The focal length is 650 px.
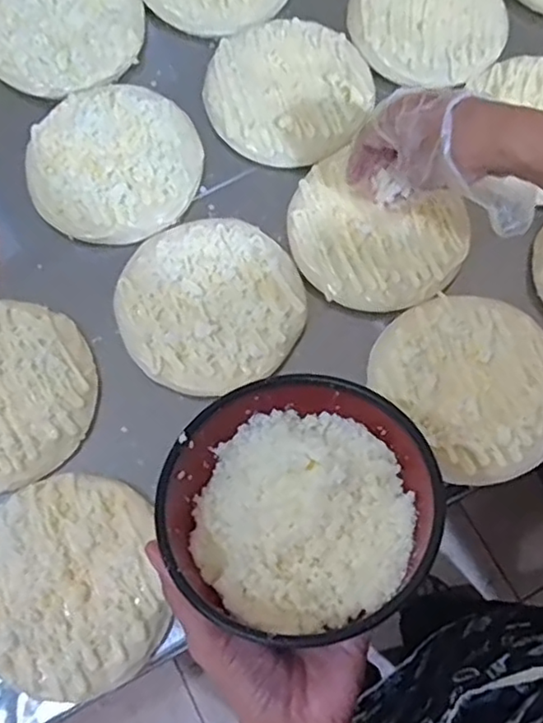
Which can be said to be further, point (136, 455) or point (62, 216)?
point (62, 216)

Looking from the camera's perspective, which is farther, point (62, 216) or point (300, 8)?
point (300, 8)

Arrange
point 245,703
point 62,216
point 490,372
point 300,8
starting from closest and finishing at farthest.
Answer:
point 245,703 < point 490,372 < point 62,216 < point 300,8

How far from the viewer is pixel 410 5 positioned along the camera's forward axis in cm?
59.6

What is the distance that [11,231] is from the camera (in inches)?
21.83

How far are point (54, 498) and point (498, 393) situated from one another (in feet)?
1.085

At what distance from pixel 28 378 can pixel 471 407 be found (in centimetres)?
33.0

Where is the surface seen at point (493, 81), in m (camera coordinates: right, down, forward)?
(0.198, -0.249, 0.576)

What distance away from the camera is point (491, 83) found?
57.6 cm

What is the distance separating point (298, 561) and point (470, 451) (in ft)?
0.574

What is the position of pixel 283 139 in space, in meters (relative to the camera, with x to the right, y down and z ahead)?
(0.011, -0.192, 0.564)

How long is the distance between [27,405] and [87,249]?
14.6cm

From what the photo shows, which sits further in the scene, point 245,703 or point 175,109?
point 175,109

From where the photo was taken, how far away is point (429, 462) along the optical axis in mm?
332

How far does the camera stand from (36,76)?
57.7cm

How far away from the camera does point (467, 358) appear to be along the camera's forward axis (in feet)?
1.619

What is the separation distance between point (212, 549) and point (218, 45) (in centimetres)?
46.0

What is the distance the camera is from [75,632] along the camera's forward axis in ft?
1.422

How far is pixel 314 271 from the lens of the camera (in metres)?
0.523

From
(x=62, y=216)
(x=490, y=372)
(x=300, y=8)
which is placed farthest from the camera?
(x=300, y=8)

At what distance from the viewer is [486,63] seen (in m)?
0.586

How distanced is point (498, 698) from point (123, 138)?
499mm

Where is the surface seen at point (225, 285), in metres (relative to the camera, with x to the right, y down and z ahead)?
(-0.037, -0.061, 0.521)
